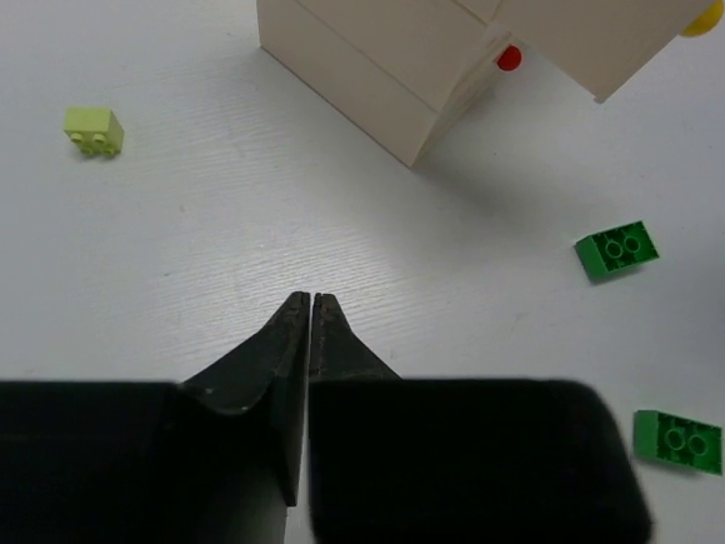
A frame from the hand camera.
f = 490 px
the yellow-green lego width estimate	4.0 centimeters
the yellow-green lego camera range	35.1 centimeters
